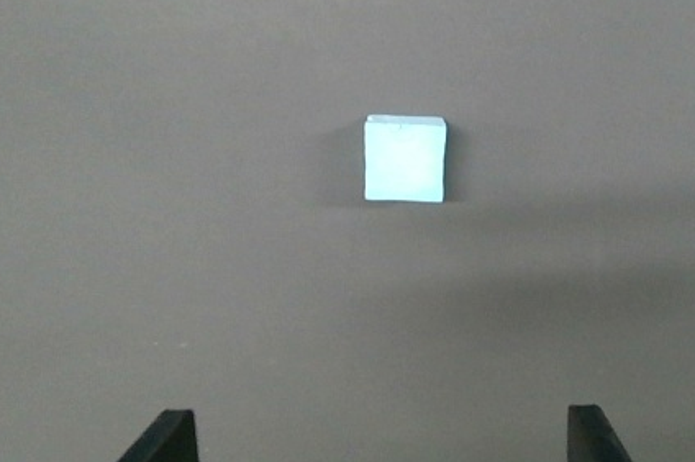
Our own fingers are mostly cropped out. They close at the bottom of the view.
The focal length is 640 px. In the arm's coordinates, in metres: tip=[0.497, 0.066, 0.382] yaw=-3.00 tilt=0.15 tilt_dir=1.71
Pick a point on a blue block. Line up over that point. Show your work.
Blue block: pixel (404, 161)
Where the gripper would land: (411, 188)
Gap right in the image ≈ -0.004 m
Gap up in the image ≈ 0.021 m
Image right, in the arm's axes = (cos(yaw), sin(yaw)) = (cos(-3.00), sin(-3.00)) = (-0.990, -0.141)
Image up, in the arm's axes = (-sin(yaw), cos(yaw)) = (0.141, -0.990)
Move = gap right * image right + gap up * image up = -0.004 * (-0.990, -0.141) + 0.021 * (0.141, -0.990) = (0.007, -0.020) m
New position = tip + move = (0.497, 0.066) + (0.007, -0.020) = (0.504, 0.046) m
Distance to move = sqrt(0.007^2 + (-0.020)^2) = 0.021 m
Lined up already (within 0.02 m)? 0.021 >= 0.02, so no
